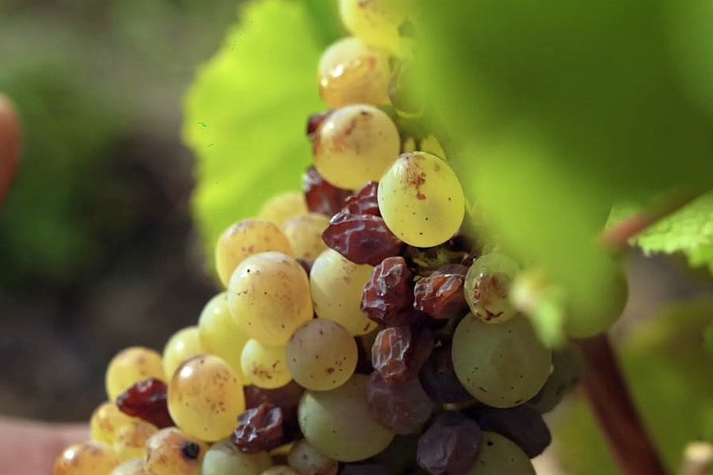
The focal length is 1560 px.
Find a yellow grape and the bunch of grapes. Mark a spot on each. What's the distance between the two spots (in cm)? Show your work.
Yellow grape: pixel (422, 199), depth ≈ 24.3 cm
Bunch of grapes: pixel (330, 370), depth ≈ 26.5 cm
Gap across the image ≈ 3.2 cm
Depth gap = 26.5 - 24.3 = 2.2 cm
Straight-line distance = √(gap across the image² + depth gap²) = √(3.2² + 2.2²) = 3.9 cm
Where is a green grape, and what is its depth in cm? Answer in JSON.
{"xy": [499, 361], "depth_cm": 25.0}
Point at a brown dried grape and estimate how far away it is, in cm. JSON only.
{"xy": [361, 238], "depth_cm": 25.7}
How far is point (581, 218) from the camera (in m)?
0.176
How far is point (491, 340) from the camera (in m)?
0.250
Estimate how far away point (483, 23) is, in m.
0.179
